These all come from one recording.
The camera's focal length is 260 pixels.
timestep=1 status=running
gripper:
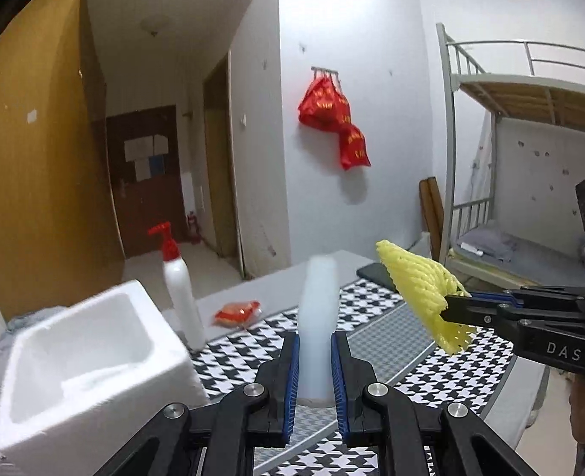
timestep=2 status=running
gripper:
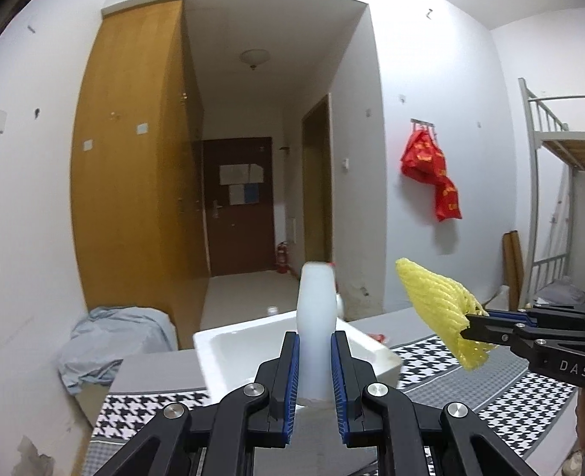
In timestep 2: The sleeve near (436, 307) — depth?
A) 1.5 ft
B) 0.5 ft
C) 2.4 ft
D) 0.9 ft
B
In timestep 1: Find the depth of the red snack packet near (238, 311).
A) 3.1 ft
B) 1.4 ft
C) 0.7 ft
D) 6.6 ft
B
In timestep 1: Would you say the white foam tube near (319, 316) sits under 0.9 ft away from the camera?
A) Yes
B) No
A
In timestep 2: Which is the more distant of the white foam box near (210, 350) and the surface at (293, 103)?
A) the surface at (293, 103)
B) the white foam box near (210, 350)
A
